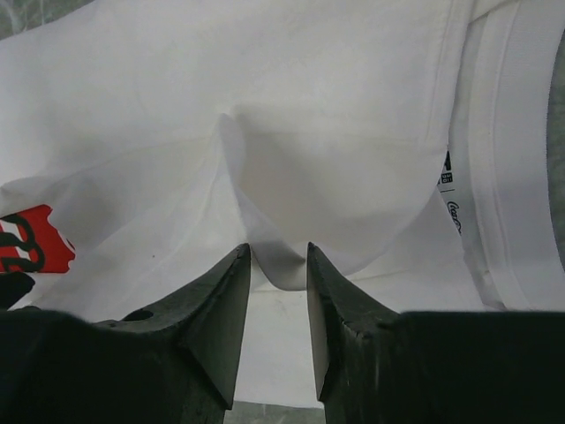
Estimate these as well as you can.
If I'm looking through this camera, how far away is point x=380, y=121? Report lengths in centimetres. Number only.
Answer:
17.0
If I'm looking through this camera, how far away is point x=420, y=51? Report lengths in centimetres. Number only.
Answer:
15.8
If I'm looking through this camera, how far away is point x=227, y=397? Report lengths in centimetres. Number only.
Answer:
10.3
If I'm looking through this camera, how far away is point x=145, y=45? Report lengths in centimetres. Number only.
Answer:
19.7
